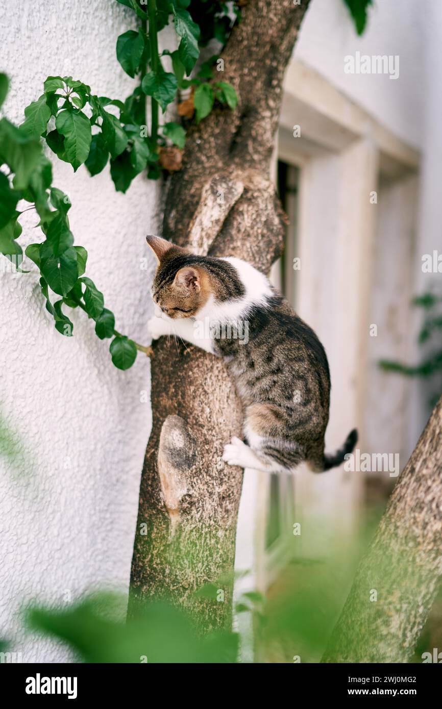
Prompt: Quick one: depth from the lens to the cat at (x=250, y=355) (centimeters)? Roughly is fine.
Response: The cat at (x=250, y=355) lies at roughly 63 cm from the camera.

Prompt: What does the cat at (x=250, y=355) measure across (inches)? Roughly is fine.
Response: The real-world width of the cat at (x=250, y=355) is close to 3 in.

